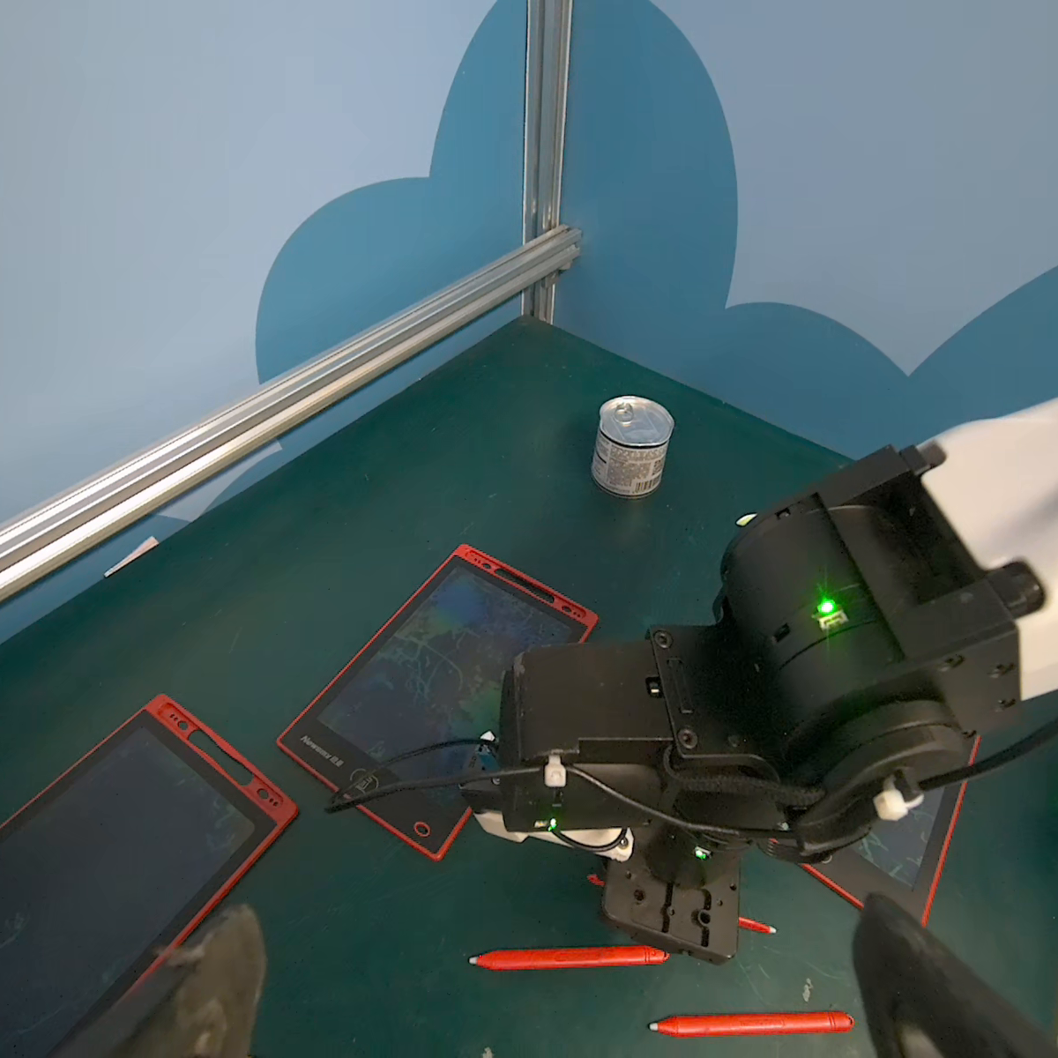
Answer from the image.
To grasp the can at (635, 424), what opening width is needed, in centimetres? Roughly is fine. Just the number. 7
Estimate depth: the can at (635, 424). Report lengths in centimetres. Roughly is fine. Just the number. 56
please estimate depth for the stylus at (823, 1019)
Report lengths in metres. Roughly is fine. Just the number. 0.34
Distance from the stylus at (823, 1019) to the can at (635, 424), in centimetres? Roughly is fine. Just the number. 44
